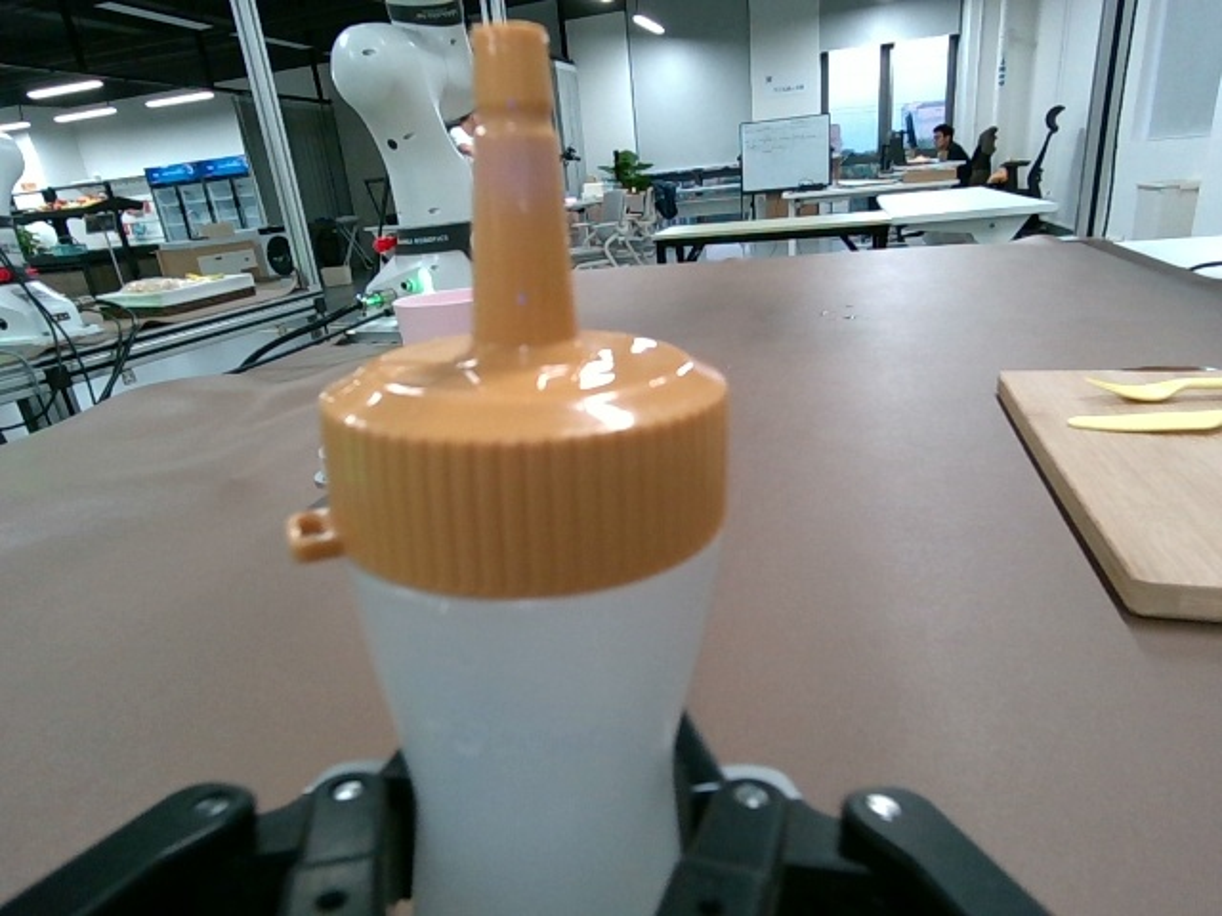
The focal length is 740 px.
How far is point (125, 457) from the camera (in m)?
0.63
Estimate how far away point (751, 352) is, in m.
0.78
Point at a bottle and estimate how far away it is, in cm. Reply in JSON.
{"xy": [527, 573], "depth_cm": 7.5}
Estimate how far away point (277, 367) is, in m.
0.93
